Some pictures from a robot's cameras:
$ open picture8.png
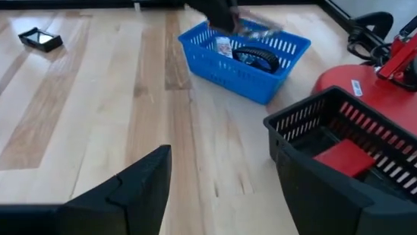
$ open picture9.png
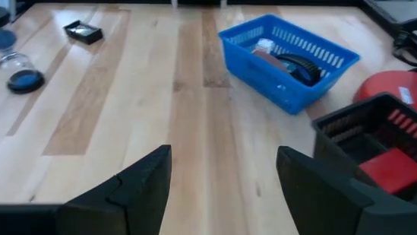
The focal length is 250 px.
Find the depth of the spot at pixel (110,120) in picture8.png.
11.9 in
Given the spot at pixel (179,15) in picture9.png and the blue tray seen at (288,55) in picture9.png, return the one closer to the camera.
The blue tray seen at (288,55) in picture9.png
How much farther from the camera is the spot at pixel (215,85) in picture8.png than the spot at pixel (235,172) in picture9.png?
4.0 in
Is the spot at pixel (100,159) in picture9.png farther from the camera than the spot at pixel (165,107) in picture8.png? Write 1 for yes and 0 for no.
0
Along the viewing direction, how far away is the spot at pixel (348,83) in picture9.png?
14.4 in
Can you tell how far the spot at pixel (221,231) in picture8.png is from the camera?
8.6 in
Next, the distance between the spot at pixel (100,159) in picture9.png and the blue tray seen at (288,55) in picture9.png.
11.2 in
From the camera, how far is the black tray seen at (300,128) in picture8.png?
11.0 in
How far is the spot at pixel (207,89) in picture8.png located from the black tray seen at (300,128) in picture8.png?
5.4 in
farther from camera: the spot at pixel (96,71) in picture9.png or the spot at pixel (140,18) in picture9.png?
The spot at pixel (140,18) in picture9.png
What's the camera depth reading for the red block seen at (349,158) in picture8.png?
10.0 in
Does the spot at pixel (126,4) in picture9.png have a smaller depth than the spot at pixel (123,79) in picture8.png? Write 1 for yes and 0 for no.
0
